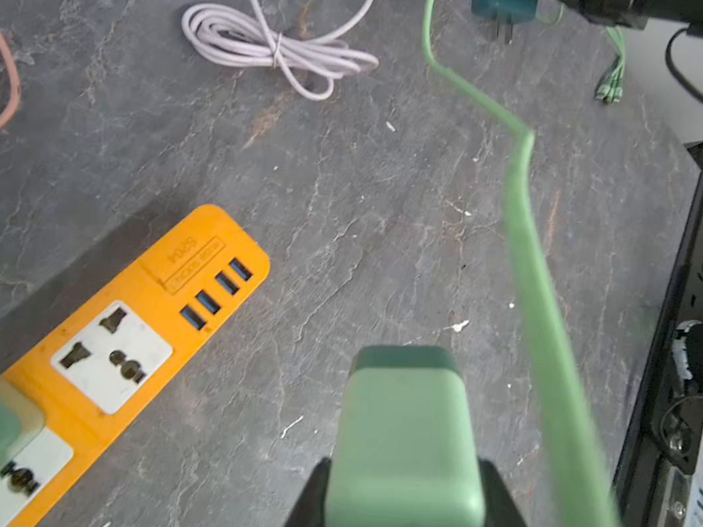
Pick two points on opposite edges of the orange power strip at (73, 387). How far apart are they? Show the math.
Actual span ~ 4.8 cm
Edges: (32, 349), (121, 432)
Apparent span = sqrt((121 - 32)**2 + (432 - 349)**2) = 122 px
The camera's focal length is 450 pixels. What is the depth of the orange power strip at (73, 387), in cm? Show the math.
Distance from the camera = focal length * actual span / apparent span = 450 * 4.8 / 122 = 17.7 cm
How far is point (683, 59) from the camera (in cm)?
56.6
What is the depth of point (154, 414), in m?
0.22
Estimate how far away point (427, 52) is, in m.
0.37
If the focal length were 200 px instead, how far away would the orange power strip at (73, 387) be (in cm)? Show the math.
Distance from the camera = focal length * actual span / apparent span = 200 * 4.8 / 122 = 7.9 cm
